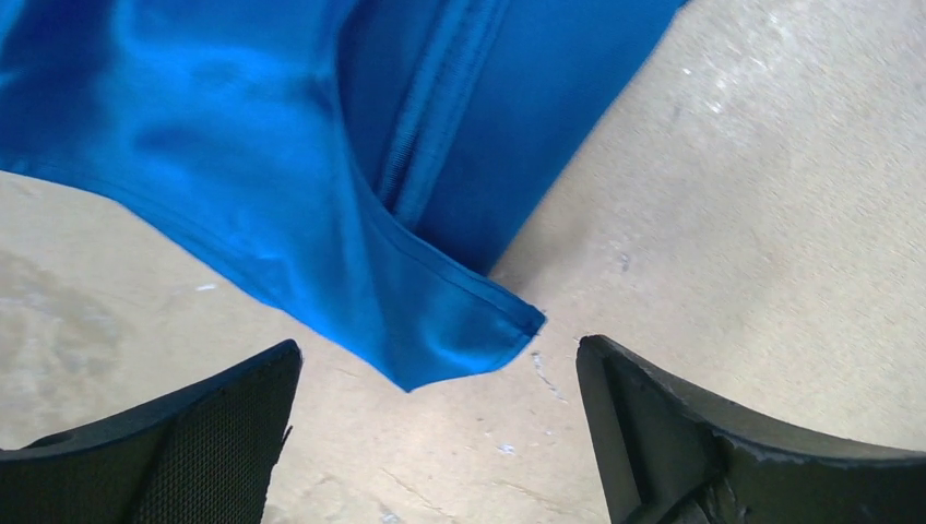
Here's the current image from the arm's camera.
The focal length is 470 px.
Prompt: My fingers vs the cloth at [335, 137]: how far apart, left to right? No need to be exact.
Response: 4 centimeters left

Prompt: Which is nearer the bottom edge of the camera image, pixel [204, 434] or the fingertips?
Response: pixel [204, 434]

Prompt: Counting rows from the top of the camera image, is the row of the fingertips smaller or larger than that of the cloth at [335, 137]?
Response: larger

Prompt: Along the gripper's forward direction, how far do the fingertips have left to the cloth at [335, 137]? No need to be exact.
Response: 5 centimeters

